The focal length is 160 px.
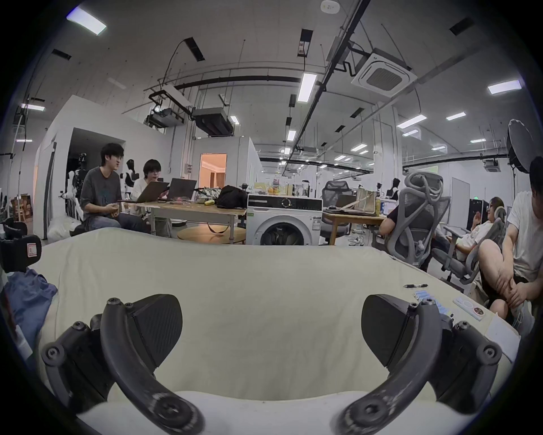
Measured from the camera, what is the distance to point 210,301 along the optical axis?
36.4 centimetres

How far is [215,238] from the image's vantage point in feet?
4.61

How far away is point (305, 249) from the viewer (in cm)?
87.4

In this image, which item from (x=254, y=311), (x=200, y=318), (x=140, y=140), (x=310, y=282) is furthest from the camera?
(x=140, y=140)

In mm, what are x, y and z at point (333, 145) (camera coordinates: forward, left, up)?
(7631, -3279, 3830)

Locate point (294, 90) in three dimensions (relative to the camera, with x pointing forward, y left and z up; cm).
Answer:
(504.9, -91.5, 502.2)

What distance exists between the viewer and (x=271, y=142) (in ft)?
24.99

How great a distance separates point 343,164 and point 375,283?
8.80 metres

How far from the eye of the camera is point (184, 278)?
0.45 meters

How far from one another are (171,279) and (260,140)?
8.25 meters

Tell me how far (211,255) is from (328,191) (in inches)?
83.97

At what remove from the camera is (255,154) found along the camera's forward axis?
712.2 cm

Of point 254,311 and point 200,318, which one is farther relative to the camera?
point 254,311

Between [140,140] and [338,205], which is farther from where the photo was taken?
[140,140]

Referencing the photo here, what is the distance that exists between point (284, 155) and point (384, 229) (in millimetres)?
7565

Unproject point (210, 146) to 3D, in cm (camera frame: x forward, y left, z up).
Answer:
(571.7, 243.4, 281.6)

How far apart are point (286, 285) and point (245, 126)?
27.206 feet

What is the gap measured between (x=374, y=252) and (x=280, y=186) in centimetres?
96.4

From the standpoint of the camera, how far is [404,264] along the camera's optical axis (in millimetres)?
615

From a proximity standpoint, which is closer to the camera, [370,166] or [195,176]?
[195,176]

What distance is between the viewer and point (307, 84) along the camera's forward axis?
2.72 meters

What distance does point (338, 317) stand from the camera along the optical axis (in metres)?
0.32

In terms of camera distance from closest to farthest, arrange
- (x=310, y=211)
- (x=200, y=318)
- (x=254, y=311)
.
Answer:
(x=200, y=318) < (x=254, y=311) < (x=310, y=211)
